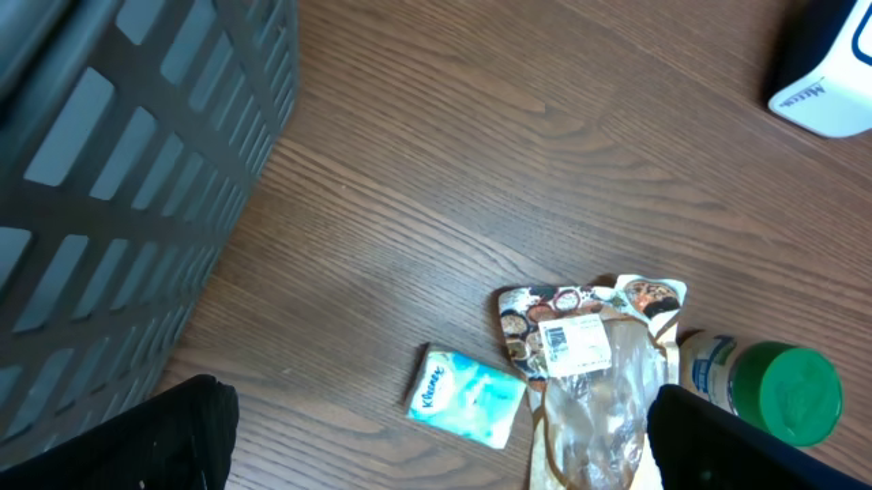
Measured from the camera's view, what's the offset of the green-lidded jar seen at (770, 380) from the glossy teal tissue pack seen at (465, 395) in left/right, up/down and forward/back? Give it in cm. -> 20.0 cm right, 1.6 cm up and 2.1 cm back
The grey basket seen at (150, 87) right or left of gripper? -> left
Relative to where the green-lidded jar seen at (770, 380) is in the frame, is the grey basket seen at (150, 87) up or down? -> up
With respect to the camera, is the grey basket seen at (150, 87) moved farther or closer when it's brought to the glossy teal tissue pack seen at (465, 395)? -> farther
